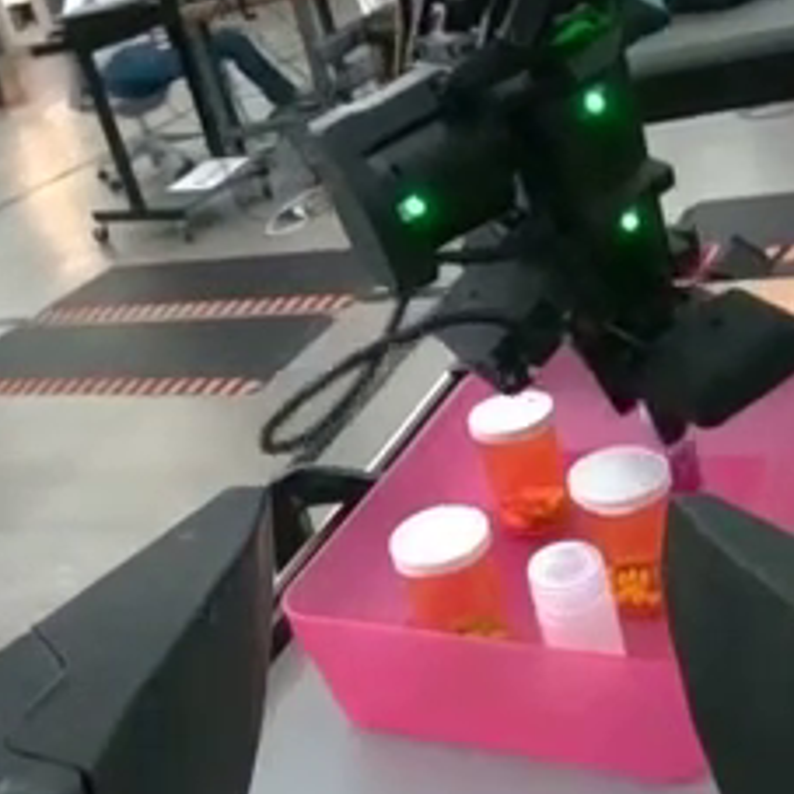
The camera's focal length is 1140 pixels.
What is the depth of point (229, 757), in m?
0.09
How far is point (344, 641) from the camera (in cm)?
47.3
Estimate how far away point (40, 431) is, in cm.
308.4
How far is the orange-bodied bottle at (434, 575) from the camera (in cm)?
50.1
